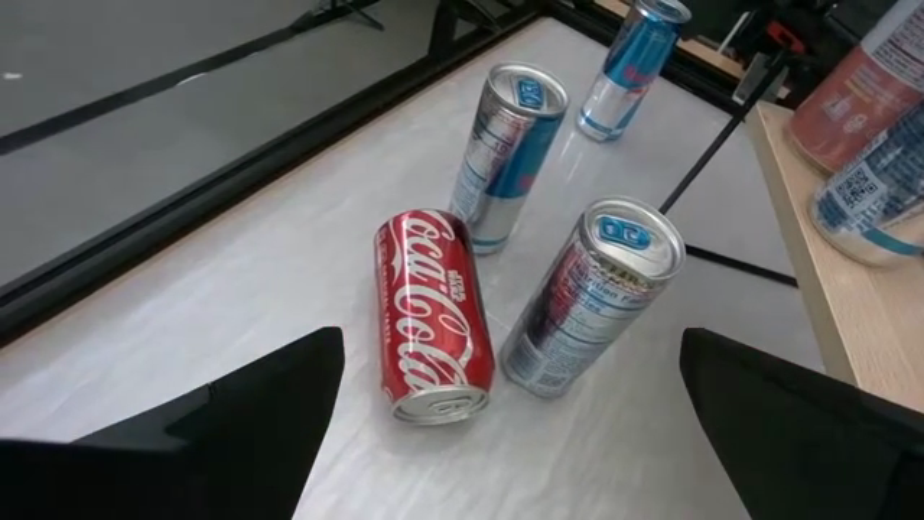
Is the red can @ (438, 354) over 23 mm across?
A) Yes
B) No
A) Yes
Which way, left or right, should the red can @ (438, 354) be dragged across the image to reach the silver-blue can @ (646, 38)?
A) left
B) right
B) right
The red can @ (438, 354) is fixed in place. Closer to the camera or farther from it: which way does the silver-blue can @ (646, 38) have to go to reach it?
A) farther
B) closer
B) closer
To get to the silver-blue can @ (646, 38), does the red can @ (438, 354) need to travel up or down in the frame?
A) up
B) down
A) up
